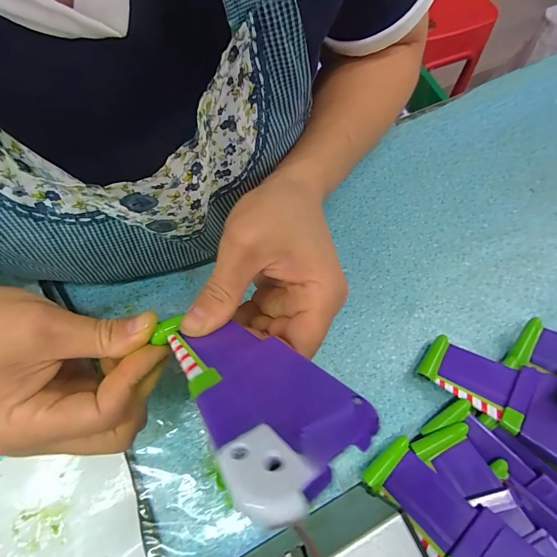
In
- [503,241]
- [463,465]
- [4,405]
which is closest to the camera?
[4,405]

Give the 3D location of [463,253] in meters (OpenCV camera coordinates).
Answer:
(0.164, -0.022, 0.298)

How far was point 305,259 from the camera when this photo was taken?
0.171 m

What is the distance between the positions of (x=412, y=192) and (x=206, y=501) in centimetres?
30.6

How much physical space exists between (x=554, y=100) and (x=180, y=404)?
50.5 cm

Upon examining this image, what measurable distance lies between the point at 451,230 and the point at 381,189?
0.245 ft

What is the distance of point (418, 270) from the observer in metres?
0.290

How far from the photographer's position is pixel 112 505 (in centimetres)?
21.3

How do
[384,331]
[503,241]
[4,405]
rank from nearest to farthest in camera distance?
1. [4,405]
2. [384,331]
3. [503,241]

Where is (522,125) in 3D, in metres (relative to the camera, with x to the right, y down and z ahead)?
(0.266, -0.168, 0.368)

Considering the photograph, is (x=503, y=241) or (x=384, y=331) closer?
(x=384, y=331)

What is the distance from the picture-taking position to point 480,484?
199mm

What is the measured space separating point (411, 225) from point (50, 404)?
0.294m

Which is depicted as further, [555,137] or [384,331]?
[555,137]

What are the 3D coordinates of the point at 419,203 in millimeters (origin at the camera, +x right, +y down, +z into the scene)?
(134, -72, 320)

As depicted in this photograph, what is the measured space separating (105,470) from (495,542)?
0.754 feet

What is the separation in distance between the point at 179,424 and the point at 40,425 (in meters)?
0.107

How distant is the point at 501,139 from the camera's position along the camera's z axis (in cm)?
36.0

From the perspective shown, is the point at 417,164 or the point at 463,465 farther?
the point at 417,164

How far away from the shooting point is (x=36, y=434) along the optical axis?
0.467ft

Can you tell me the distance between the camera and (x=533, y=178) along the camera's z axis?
334mm

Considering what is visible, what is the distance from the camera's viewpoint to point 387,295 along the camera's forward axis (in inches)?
11.04

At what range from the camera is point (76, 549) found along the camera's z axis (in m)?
0.205
